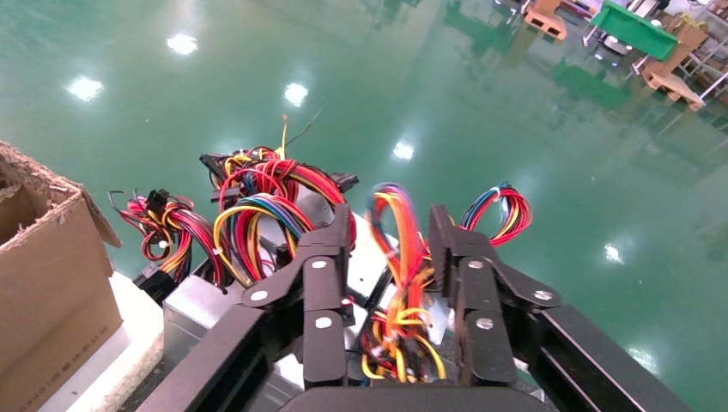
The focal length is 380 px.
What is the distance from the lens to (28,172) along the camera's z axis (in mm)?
348

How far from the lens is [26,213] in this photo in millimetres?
390

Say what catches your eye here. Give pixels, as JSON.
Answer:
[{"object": "wires", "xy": [400, 284]}]

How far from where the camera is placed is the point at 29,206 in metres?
0.39

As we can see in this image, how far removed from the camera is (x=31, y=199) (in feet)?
1.25

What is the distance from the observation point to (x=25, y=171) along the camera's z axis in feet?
1.15
